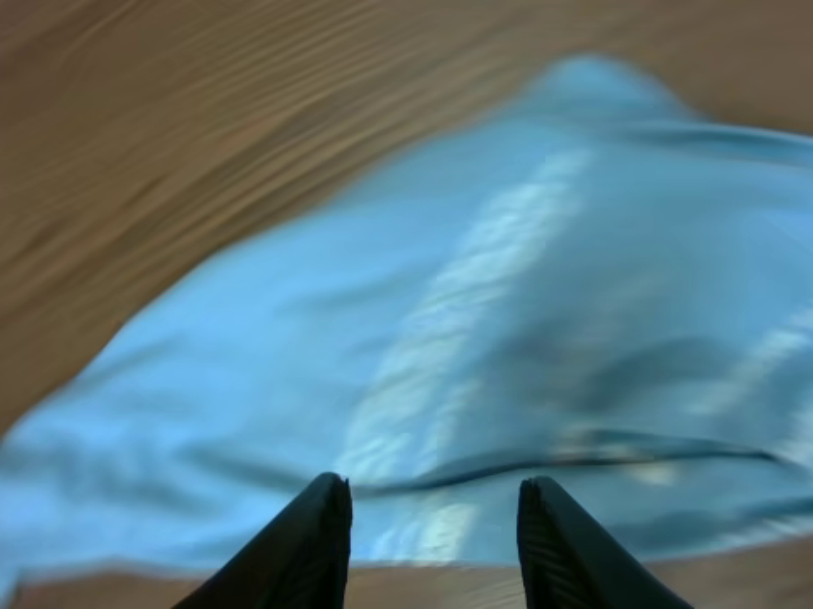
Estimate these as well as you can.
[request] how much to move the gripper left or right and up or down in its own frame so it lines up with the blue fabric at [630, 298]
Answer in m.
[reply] Go 0.088 meters to the right and 0.029 meters down.
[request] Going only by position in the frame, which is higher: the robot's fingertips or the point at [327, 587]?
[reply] In the frame, the robot's fingertips appear higher than the point at [327, 587].
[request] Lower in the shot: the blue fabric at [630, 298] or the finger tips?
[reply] In the shot, the finger tips appear lower than the blue fabric at [630, 298].
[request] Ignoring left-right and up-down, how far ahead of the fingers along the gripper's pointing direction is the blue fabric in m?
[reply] 0.153 meters along the approach axis.
